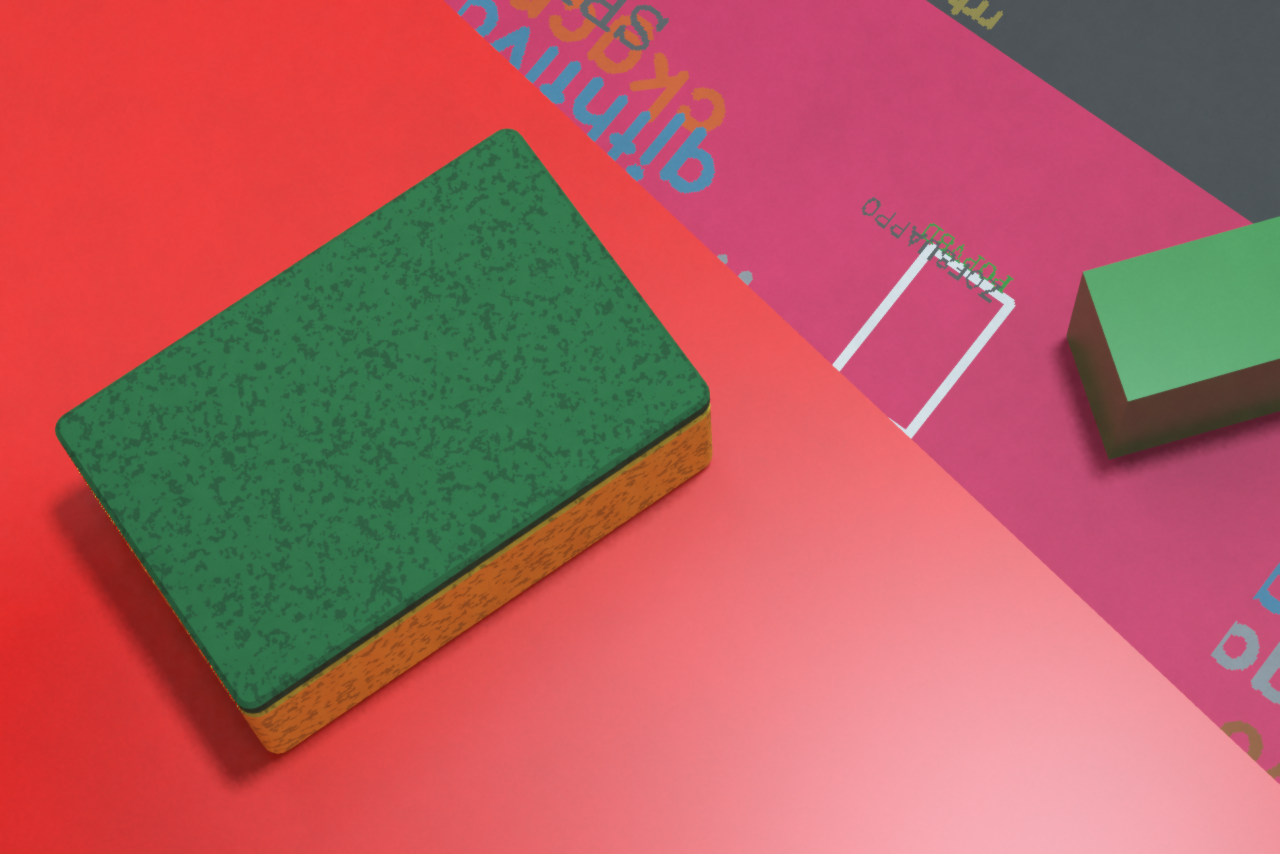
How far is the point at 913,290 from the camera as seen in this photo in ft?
2.240

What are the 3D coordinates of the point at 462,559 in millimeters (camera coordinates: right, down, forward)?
(-32, 24, 626)

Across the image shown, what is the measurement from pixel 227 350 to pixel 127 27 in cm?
9.8

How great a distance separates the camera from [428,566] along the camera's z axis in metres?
0.626

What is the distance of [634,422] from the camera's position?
63.3 cm

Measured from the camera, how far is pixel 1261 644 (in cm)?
65.9

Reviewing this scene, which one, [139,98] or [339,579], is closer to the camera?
[339,579]

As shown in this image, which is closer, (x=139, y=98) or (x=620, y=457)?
(x=620, y=457)

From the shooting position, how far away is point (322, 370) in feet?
2.093

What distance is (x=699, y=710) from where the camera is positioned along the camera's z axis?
0.658 metres

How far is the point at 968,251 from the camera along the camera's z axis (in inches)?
26.96

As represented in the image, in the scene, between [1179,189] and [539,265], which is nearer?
[539,265]

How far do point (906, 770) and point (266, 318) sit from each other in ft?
0.486

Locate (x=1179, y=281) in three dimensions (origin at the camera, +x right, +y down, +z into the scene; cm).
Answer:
(10.1, -2.7, 64.3)

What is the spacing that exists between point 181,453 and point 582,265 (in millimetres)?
82

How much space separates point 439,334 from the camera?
639 millimetres

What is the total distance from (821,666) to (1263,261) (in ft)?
0.372

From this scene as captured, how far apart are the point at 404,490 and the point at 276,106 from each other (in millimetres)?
107

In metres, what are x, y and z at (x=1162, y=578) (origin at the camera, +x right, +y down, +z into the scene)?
(0.101, 0.029, 0.663)

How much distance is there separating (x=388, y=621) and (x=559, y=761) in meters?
0.052

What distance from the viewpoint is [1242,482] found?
668 mm
